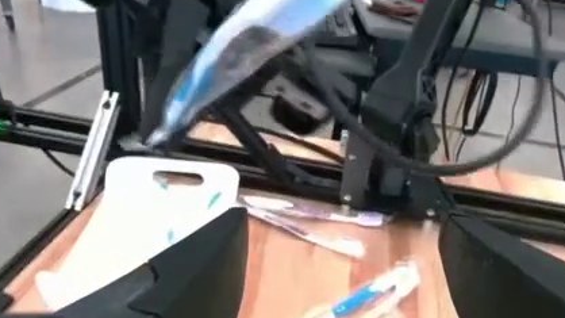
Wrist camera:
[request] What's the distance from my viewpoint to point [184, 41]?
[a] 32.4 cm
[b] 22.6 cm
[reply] b
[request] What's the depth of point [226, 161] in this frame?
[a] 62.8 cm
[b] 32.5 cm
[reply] a
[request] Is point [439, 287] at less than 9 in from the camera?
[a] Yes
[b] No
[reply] b
